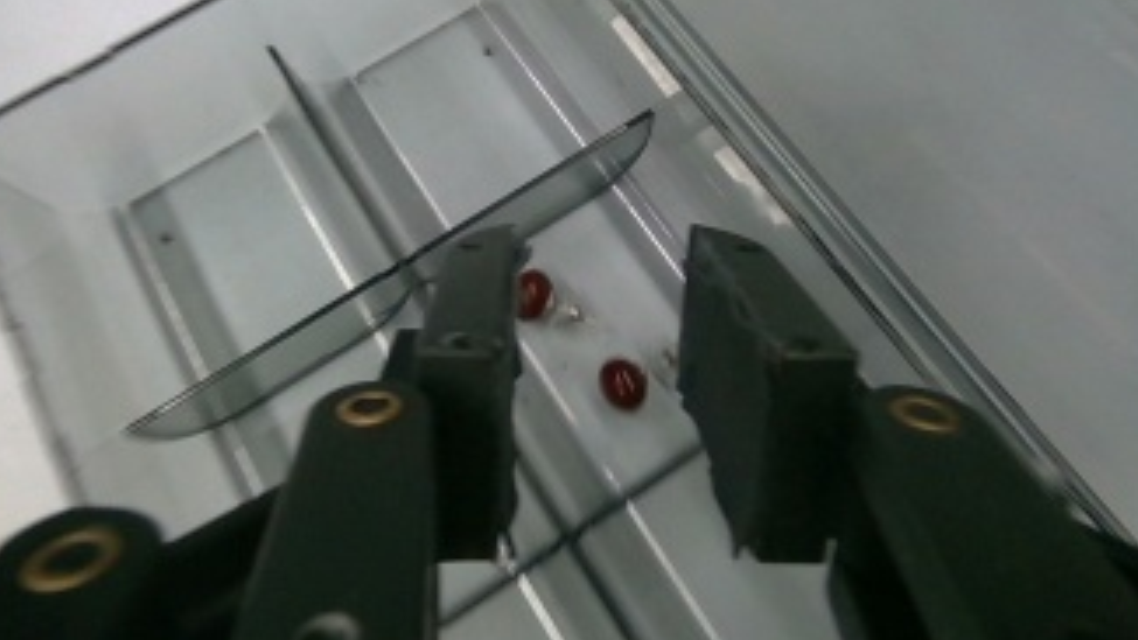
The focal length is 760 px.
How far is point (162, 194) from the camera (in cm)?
18.4
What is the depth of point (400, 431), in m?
0.065
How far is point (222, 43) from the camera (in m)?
0.158
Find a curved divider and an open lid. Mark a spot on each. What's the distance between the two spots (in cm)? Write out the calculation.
Curved divider: pixel (397, 292), depth ≈ 15.9 cm
Open lid: pixel (905, 75), depth ≈ 18.2 cm
Offset in the image plane ≈ 12.8 cm
Depth offset = 18.2 - 15.9 = 2.3 cm
Straight-line distance = sqrt(offset in the image plane^2 + depth offset^2) = sqrt(12.8^2 + 2.3^2) = 13.0 cm
